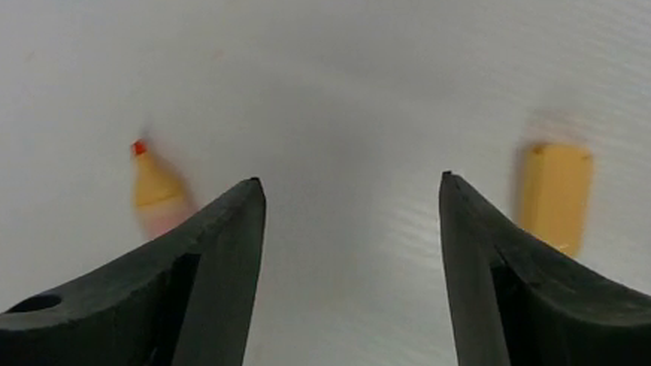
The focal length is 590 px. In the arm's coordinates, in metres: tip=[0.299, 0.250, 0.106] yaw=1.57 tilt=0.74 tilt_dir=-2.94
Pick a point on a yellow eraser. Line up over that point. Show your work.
Yellow eraser: pixel (559, 169)
Where the gripper would land: (395, 132)
Gap right in the picture ≈ 0.059 m
Gap up in the picture ≈ -0.010 m
Picture right, in the arm's axes = (cos(yaw), sin(yaw)) = (cos(1.57), sin(1.57)) = (0.001, 1.000)
Picture up, in the arm's axes = (-sin(yaw), cos(yaw)) = (-1.000, 0.001)
Move = gap right · picture right + gap up · picture up = 0.059 · (0.001, 1.000) + (-0.010) · (-1.000, 0.001) = (0.010, 0.059) m
Target = tip + move = (0.299, 0.250) + (0.010, 0.059) = (0.309, 0.309) m
Distance to move = √(0.010² + 0.059²) = 0.060 m
Lined up to begin with (within 0.02 m)? 0.060 ≥ 0.02, so no
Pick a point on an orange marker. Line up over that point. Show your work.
Orange marker: pixel (162, 197)
Where the gripper would land: (395, 132)
Gap right in the picture ≈ -0.094 m
Gap up in the picture ≈ -0.027 m
Picture right, in the arm's axes = (cos(yaw), sin(yaw)) = (cos(1.57), sin(1.57)) = (0.001, 1.000)
Picture up, in the arm's axes = (-sin(yaw), cos(yaw)) = (-1.000, 0.001)
Move = gap right · picture right + gap up · picture up = -0.094 · (0.001, 1.000) + (-0.027) · (-1.000, 0.001) = (0.027, -0.094) m
Target = tip + move = (0.299, 0.250) + (0.027, -0.094) = (0.326, 0.156) m
Distance to move = √(0.027² + (-0.094)²) = 0.098 m
Lined up to begin with (within 0.02 m)? 0.098 ≥ 0.02, so no
